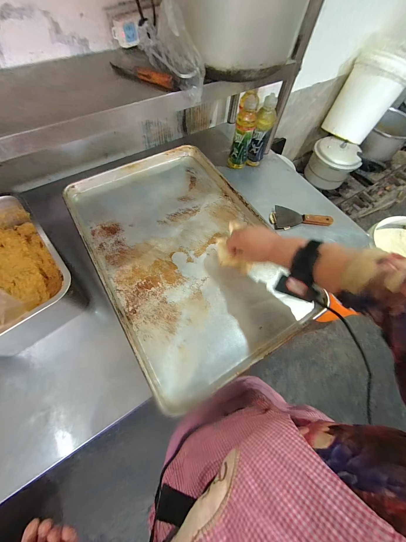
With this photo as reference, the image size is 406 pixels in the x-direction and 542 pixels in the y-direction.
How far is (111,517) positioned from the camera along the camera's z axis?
958mm

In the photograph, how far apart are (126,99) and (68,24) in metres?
0.290

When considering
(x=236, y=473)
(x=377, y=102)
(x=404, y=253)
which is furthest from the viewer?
(x=377, y=102)

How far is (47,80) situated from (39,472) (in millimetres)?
887

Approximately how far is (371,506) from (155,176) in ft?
2.307

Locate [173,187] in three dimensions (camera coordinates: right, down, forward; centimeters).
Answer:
(-8.5, -24.0, 60.8)

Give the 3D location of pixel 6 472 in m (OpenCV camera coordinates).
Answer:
(-0.400, 0.411, 0.432)

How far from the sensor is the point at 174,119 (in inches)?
34.46

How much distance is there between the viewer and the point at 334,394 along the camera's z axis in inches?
48.33

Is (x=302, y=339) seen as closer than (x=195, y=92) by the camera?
No

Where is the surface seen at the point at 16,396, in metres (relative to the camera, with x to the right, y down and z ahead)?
(-0.438, 0.294, 0.498)

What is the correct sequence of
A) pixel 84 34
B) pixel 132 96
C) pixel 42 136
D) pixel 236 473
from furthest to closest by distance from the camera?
pixel 84 34 > pixel 132 96 > pixel 42 136 > pixel 236 473

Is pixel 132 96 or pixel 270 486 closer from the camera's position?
pixel 270 486

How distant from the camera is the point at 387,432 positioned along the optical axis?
0.192m

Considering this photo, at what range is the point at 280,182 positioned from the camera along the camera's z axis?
0.834 metres

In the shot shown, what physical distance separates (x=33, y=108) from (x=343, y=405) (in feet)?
5.773

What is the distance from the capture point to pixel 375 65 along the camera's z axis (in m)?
1.074

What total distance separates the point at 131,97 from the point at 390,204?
2172 millimetres

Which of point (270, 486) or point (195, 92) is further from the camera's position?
point (195, 92)

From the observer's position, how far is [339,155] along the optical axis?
1.237 m

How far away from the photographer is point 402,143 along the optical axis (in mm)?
1337

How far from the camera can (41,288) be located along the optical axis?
532 millimetres

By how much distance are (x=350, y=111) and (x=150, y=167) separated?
134.5cm
